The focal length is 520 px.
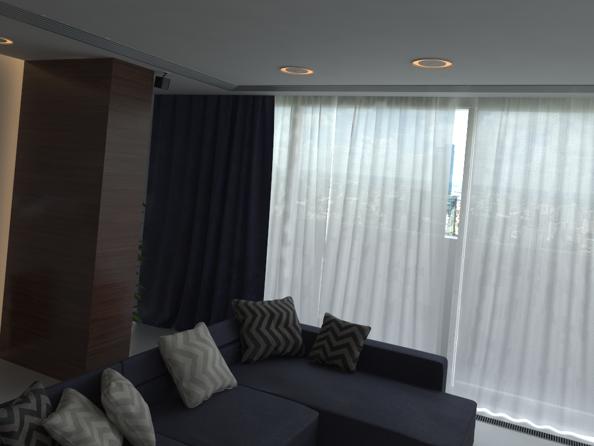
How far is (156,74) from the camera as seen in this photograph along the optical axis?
177 inches

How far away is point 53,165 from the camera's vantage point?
422 centimetres

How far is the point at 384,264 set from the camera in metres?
4.81

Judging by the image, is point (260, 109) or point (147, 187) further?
point (147, 187)

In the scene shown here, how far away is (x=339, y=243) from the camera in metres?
4.90

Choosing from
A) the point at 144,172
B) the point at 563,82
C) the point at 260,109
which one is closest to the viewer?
the point at 563,82

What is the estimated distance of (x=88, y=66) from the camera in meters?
4.02

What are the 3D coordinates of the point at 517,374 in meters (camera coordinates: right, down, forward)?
(1.75, 1.19, 4.26)

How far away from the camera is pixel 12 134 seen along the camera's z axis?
4.49 meters

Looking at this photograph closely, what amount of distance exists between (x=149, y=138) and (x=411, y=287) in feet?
10.8

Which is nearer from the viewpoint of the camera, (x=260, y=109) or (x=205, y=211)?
(x=260, y=109)

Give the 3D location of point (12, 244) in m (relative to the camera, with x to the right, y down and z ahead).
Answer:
(-2.43, 0.18, 4.47)

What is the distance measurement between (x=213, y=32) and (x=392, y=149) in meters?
2.28

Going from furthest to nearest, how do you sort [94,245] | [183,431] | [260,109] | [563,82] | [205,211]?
[205,211] > [260,109] > [94,245] > [563,82] > [183,431]

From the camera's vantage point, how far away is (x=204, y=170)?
18.0ft

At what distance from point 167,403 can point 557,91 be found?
342 centimetres

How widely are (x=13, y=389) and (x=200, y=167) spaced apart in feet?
8.71

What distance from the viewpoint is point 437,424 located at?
11.2 feet

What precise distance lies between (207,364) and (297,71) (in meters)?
2.13

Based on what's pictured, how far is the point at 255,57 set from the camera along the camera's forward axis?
3482 millimetres

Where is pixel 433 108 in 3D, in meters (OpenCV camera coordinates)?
(1.19, -1.00, 4.51)

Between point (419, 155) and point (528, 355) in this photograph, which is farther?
point (419, 155)

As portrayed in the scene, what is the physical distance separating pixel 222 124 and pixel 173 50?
1.92 meters
